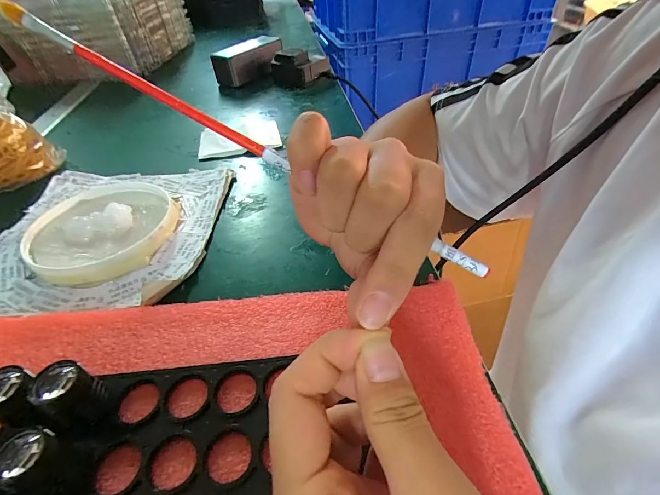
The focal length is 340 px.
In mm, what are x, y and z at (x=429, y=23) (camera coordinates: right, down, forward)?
(223, -498, 768)

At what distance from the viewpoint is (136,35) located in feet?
2.125

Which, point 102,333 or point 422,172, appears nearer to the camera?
point 422,172

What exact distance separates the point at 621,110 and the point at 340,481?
0.793 ft

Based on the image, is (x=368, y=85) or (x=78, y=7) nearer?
(x=78, y=7)

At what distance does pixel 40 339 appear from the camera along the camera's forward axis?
227 mm

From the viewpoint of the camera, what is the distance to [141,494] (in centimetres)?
16.0

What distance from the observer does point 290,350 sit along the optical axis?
0.214m

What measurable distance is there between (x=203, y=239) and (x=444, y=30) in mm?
769

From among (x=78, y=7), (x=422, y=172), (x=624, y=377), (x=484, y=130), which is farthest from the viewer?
(x=78, y=7)

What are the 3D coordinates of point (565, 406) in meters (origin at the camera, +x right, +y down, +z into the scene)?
(0.137, 0.093, 0.202)

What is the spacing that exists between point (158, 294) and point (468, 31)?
888 millimetres

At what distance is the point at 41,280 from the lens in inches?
10.97

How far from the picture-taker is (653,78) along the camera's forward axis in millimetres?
184

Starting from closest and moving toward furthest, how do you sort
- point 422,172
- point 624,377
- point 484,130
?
point 422,172
point 624,377
point 484,130

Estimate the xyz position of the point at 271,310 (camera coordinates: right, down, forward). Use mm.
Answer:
(-40, 43, 236)

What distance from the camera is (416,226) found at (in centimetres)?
13.0

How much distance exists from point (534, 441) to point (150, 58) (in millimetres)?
845

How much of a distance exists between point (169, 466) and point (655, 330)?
0.830ft

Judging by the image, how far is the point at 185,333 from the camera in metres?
0.227

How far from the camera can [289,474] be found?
10.1 centimetres

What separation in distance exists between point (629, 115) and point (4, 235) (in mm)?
495

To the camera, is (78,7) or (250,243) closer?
(250,243)
